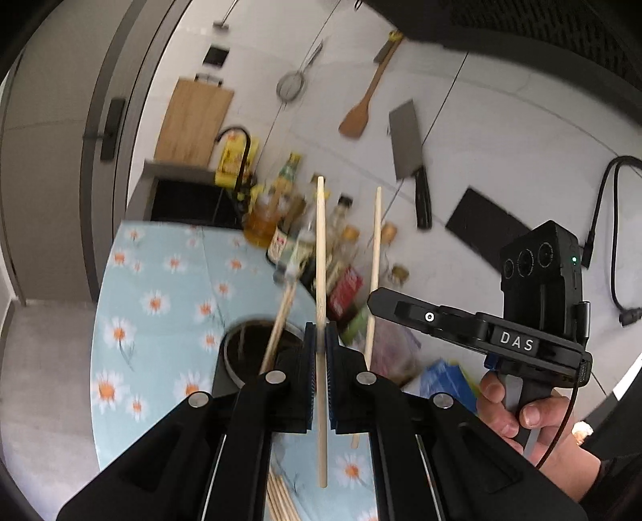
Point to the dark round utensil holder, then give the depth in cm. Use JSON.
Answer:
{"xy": [257, 353], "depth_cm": 25.8}

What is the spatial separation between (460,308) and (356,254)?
0.755ft

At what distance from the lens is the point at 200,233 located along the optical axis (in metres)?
0.619

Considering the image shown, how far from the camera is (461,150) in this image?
365 mm

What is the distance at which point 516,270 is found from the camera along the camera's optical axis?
15.8 cm

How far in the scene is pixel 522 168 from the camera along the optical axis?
0.280 m

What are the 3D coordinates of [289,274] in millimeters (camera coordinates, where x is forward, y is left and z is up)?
(565, 77, -14)

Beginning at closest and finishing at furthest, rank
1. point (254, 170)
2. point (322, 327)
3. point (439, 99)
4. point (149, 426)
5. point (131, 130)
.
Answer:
point (322, 327), point (149, 426), point (439, 99), point (131, 130), point (254, 170)

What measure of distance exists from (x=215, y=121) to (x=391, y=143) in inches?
30.07

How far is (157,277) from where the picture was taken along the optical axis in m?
0.428

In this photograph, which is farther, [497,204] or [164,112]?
[164,112]

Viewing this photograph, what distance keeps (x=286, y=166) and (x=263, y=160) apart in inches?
15.05

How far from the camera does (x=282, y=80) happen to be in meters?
0.788

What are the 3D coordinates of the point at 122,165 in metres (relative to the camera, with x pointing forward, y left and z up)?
(0.733, 0.859, 0.443)

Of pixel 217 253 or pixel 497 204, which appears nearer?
pixel 497 204

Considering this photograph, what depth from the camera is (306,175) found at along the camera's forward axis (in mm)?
748

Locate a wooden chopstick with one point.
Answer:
(320, 249)

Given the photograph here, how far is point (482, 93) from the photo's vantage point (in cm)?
30.8

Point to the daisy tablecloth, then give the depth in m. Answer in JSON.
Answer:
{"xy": [153, 305], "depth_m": 0.370}

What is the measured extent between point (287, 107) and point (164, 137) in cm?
53.3
